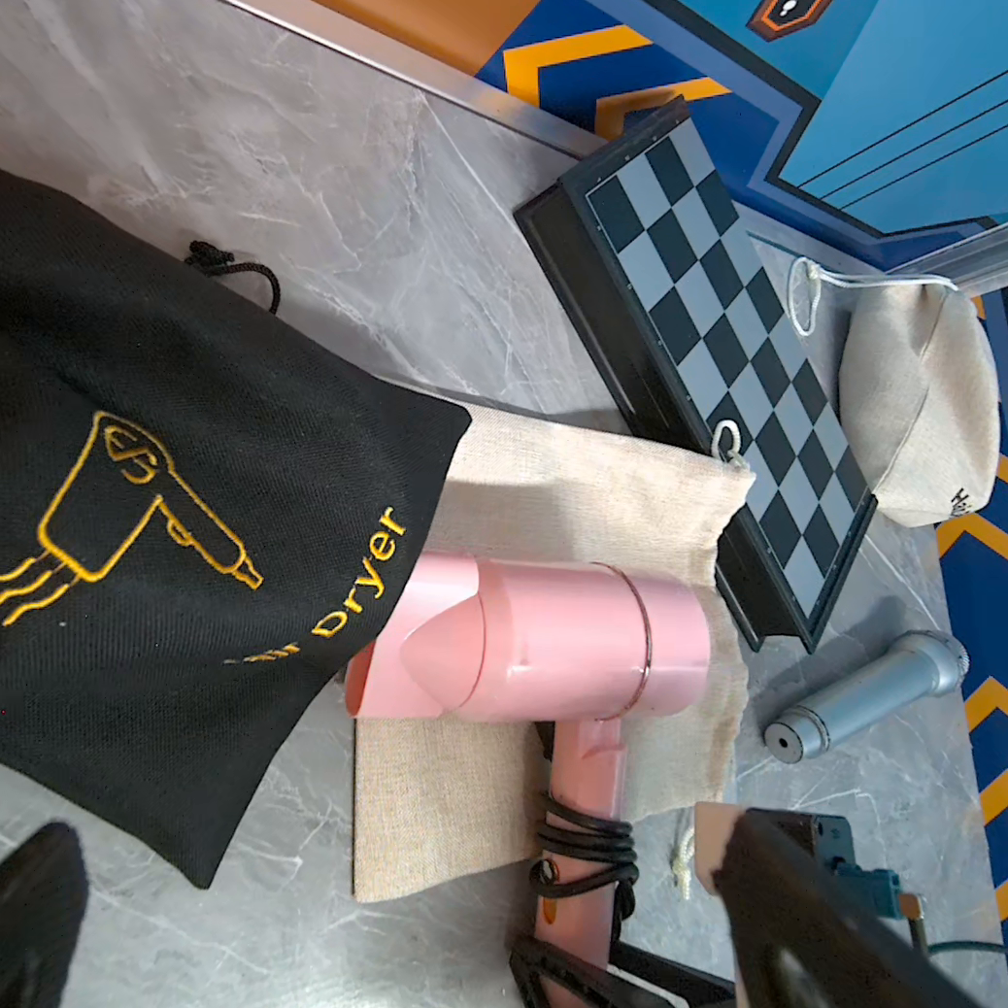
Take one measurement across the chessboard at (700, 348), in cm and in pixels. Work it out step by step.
Physical size ~ 31.5 cm
Edges: (596, 154), (834, 596)
Size in the image = sqrt((834 - 596)**2 + (596 - 154)**2) = 502 px
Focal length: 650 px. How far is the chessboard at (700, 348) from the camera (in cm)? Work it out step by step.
Distance = focal length * physical size / size in the image = 650 * 31.5 / 502 = 40.8 cm
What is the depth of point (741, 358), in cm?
42.6
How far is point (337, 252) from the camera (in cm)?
31.6
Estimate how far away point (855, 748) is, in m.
0.50
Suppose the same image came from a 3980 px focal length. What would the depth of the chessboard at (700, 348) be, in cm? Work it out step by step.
Distance = focal length * physical size / size in the image = 3980 * 31.5 / 502 = 249.7 cm
